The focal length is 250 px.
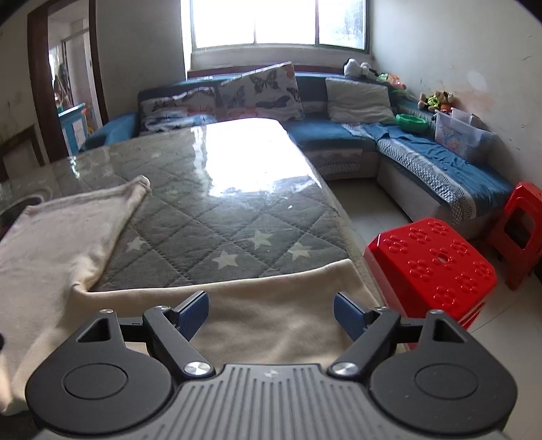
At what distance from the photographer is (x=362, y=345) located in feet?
0.217

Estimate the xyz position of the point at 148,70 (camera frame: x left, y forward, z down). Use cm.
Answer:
(101.5, 157.0, -137.0)

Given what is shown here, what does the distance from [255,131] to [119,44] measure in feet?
6.614

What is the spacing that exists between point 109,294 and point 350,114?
2027mm

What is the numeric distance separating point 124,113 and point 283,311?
2.278 m

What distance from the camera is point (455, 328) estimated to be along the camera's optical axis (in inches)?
2.52

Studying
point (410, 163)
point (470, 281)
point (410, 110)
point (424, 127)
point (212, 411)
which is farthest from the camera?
point (410, 110)

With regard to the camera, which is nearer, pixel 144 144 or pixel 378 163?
pixel 144 144

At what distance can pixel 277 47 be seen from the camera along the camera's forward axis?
209.5cm

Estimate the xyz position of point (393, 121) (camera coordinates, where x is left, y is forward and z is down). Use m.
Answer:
(-0.981, 1.689, -0.914)

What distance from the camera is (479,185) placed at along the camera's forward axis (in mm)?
956

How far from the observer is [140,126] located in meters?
1.589

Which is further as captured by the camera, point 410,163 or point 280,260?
point 410,163

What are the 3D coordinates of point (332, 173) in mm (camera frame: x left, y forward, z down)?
(-400, 1572, -405)

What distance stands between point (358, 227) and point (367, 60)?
2.316 m

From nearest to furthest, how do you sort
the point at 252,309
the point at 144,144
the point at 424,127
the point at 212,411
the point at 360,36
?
1. the point at 212,411
2. the point at 252,309
3. the point at 144,144
4. the point at 424,127
5. the point at 360,36

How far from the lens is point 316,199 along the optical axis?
0.283 metres

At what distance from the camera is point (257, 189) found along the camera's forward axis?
30.4cm

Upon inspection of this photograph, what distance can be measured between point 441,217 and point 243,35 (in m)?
2.563

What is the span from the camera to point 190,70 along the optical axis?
74.71 inches

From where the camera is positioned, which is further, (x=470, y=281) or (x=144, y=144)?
(x=144, y=144)

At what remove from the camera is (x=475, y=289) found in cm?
38.6

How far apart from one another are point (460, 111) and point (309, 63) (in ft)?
5.621
